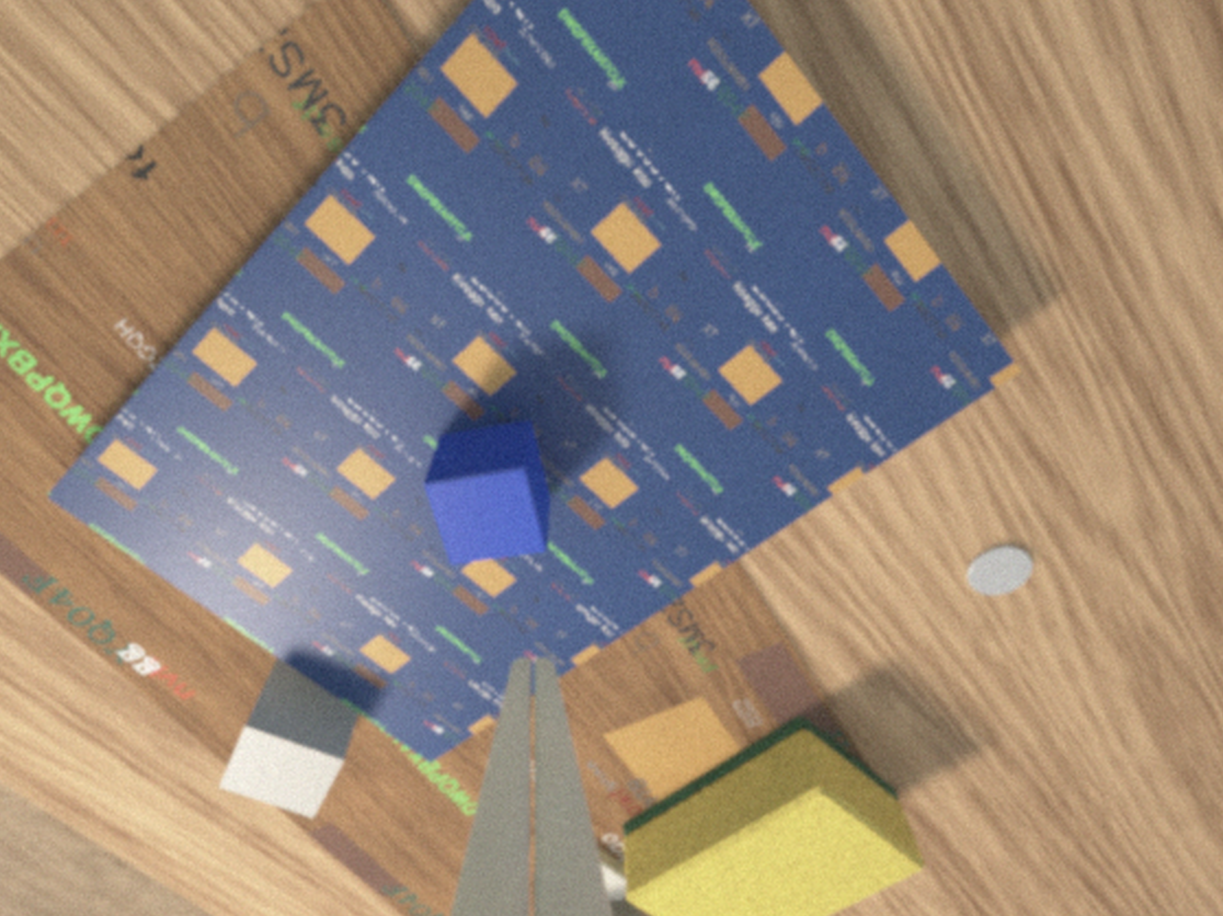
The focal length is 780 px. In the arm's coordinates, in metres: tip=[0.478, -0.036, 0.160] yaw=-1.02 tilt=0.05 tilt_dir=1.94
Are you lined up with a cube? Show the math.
Cube: at (489, 494)
Spot straight below the gripper: (551, 409)
Offset right in the image ≈ -0.016 m
Offset up in the image ≈ -0.013 m
Image right, in the arm's axes = (cos(yaw), sin(yaw)) = (cos(-1.02), sin(-1.02)) = (0.523, -0.852)
Image up, in the arm's axes = (-sin(yaw), cos(yaw)) = (0.852, 0.523)
Move = offset right * image right + offset up * image up = -0.016 * (0.523, -0.852) + (-0.013) * (0.852, 0.523) = (-0.019, 0.007) m
New position = tip + move = (0.478, -0.036) + (-0.019, 0.007) = (0.459, -0.029) m
Distance to move = sqrt((-0.019)^2 + 0.007^2) = 0.02025 m
Lined up (within 0.02 m)? 0.02025 >= 0.02, so no
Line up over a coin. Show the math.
Coin: at (998, 568)
Spot straight below the gripper: (551, 409)
Offset right in the image ≈ 0.155 m
Offset up in the image ≈ -0.065 m
Image right, in the arm's axes = (cos(yaw), sin(yaw)) = (cos(-1.02), sin(-1.02)) = (0.523, -0.852)
Image up, in the arm's axes = (-sin(yaw), cos(yaw)) = (0.852, 0.523)
Move = offset right * image right + offset up * image up = 0.155 * (0.523, -0.852) + (-0.065) * (0.852, 0.523) = (0.026, -0.166) m
New position = tip + move = (0.478, -0.036) + (0.026, -0.166) = (0.504, -0.202) m
Distance to move = sqrt(0.026^2 + (-0.166)^2) = 0.168 m
Lined up before moving (within 0.02 m)? 0.168 >= 0.02, so no
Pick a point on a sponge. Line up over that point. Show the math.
Sponge: at (768, 842)
Spot straight below the gripper: (551, 409)
Offset right in the image ≈ 0.084 m
Offset up in the image ≈ -0.171 m
Image right, in the arm's axes = (cos(yaw), sin(yaw)) = (cos(-1.02), sin(-1.02)) = (0.523, -0.852)
Image up, in the arm's axes = (-sin(yaw), cos(yaw)) = (0.852, 0.523)
Move = offset right * image right + offset up * image up = 0.084 * (0.523, -0.852) + (-0.171) * (0.852, 0.523) = (-0.102, -0.161) m
New position = tip + move = (0.478, -0.036) + (-0.102, -0.161) = (0.376, -0.197) m
Distance to move = sqrt((-0.102)^2 + (-0.161)^2) = 0.191 m
Lined up before moving (within 0.02 m)? 0.191 >= 0.02, so no
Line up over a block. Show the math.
Block: at (290, 743)
Spot straight below the gripper: (551, 409)
Offset right in the image ≈ -0.091 m
Offset up in the image ≈ -0.125 m
Image right, in the arm's axes = (cos(yaw), sin(yaw)) = (cos(-1.02), sin(-1.02)) = (0.523, -0.852)
Image up, in the arm's axes = (-sin(yaw), cos(yaw)) = (0.852, 0.523)
Move = offset right * image right + offset up * image up = -0.091 * (0.523, -0.852) + (-0.125) * (0.852, 0.523) = (-0.154, 0.012) m
New position = tip + move = (0.478, -0.036) + (-0.154, 0.012) = (0.324, -0.024) m
Distance to move = sqrt((-0.154)^2 + 0.012^2) = 0.154 m
Lined up before moving (within 0.02 m)? 0.154 >= 0.02, so no
